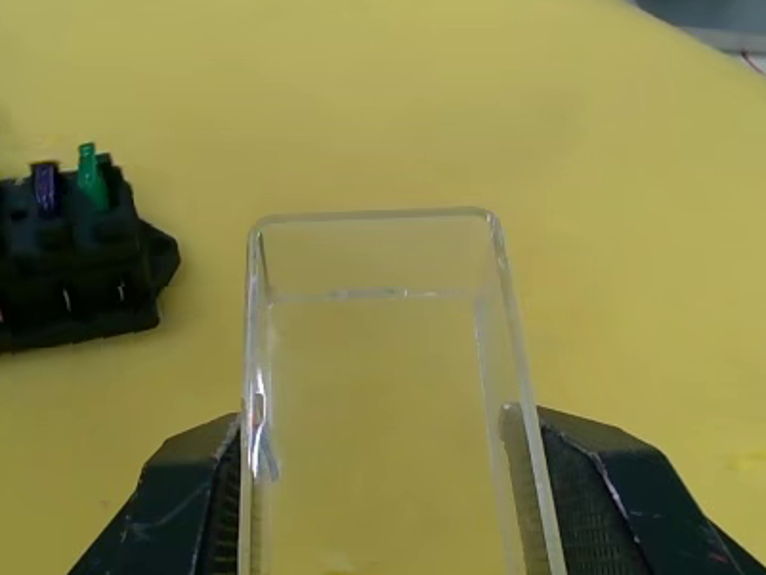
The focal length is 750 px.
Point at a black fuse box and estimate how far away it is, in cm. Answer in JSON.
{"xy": [42, 258], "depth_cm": 18.8}
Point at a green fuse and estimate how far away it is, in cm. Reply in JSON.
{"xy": [90, 176], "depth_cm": 19.7}
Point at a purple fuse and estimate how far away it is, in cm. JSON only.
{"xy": [42, 169], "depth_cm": 19.7}
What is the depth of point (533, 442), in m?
0.085
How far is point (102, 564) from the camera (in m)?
0.066
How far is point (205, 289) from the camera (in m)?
0.218
